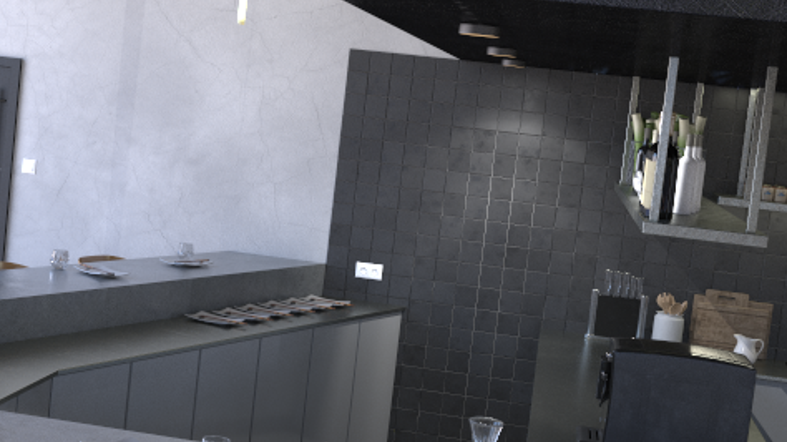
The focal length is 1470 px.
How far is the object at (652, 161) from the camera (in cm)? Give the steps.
Opposite edges: (657, 117), (645, 218)
Physical span ≈ 37.6 cm
Span in pixels = √((657 - 645)² + (218 - 117)²) = 102 px
Distance = focal length · physical span / span in pixels = 1470 · 37.6 / 102 = 541.9 cm
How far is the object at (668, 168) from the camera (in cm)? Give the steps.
Opposite edges: (677, 115), (660, 222)
Physical span ≈ 38.2 cm
Span in pixels = √((677 - 660)² + (222 - 115)²) = 108 px
Distance = focal length · physical span / span in pixels = 1470 · 38.2 / 108 = 519.9 cm
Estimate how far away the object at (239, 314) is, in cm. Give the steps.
Opposite edges: (214, 311), (271, 318)
Physical span ≈ 27.9 cm
Span in pixels = √((271 - 214)² + (318 - 311)²) = 57 px
Distance = focal length · physical span / span in pixels = 1470 · 27.9 / 57 = 719.5 cm
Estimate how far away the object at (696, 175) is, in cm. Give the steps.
Opposite edges: (698, 136), (697, 213)
Physical span ≈ 29.6 cm
Span in pixels = √((698 - 697)² + (213 - 136)²) = 77 px
Distance = focal length · physical span / span in pixels = 1470 · 29.6 / 77 = 565.1 cm
